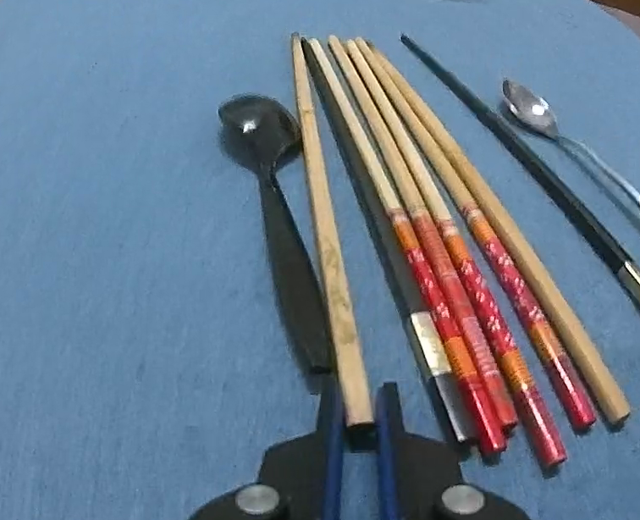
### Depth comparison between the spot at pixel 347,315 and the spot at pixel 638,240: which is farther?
spot at pixel 638,240

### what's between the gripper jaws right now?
The end of a plain wooden chopstick is between the jaws.

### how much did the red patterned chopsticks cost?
Can't tell from the photo.

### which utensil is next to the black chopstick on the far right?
A small silver metal spoon.

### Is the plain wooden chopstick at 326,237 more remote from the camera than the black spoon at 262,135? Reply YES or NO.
NO

